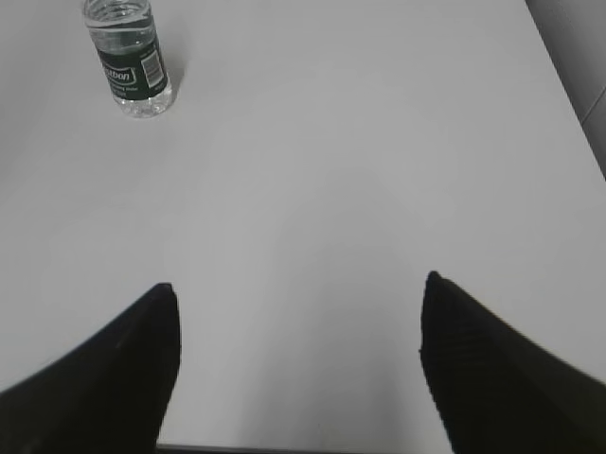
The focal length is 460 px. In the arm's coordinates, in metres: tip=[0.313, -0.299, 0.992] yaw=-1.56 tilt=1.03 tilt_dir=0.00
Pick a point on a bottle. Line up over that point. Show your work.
Bottle: pixel (120, 26)
Where the gripper would land: (285, 443)
Error right in the image ≈ -0.148 m
Error up in the image ≈ 0.323 m
Image right, in the arm's axes = (cos(yaw), sin(yaw)) = (cos(-1.56), sin(-1.56)) = (0.011, -1.000)
Image up, in the arm's axes = (-sin(yaw), cos(yaw)) = (1.000, 0.011)
Move = error right × image right + error up × image up = -0.148 × (0.011, -1.000) + 0.323 × (1.000, 0.011) = (0.321, 0.152) m
Target = tip + move = (0.313, -0.299) + (0.321, 0.152) = (0.634, -0.147) m
Distance to move = √(0.321² + 0.152²) = 0.355 m
Lined up already (within 0.02 m)? 0.355 ≥ 0.02, so no
